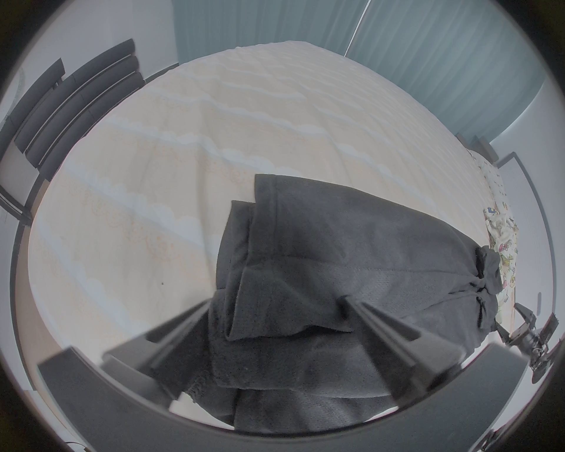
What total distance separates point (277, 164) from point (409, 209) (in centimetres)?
16.2

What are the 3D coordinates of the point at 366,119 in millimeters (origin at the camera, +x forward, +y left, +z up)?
(204, -144, 179)

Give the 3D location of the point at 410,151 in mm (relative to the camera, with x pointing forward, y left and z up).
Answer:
(204, -229, 133)

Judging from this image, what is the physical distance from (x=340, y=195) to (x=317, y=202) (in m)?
0.025

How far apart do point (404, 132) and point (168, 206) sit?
0.408 meters

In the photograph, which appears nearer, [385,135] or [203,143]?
[203,143]

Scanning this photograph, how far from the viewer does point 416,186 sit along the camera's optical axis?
0.169m

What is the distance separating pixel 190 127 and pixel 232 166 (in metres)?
0.074

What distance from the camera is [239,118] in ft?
0.470

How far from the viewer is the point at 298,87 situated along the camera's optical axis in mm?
201

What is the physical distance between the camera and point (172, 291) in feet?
0.254

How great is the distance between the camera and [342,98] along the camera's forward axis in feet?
0.722

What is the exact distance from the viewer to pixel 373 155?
6.53 inches

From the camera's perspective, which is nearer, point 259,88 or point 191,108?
point 191,108

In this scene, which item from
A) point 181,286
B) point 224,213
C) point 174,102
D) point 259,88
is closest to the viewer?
point 181,286

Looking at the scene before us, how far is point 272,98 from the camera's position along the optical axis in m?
0.173

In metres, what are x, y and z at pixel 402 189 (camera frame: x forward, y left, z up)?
(0.156, -0.150, 0.046)

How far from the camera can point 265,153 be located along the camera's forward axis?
13.0 cm

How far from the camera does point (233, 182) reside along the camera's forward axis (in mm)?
113

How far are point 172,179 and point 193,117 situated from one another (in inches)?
3.43

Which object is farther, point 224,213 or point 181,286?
point 224,213

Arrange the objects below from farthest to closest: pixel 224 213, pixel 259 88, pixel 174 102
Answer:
pixel 259 88 → pixel 174 102 → pixel 224 213

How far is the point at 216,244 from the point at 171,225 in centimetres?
3.5
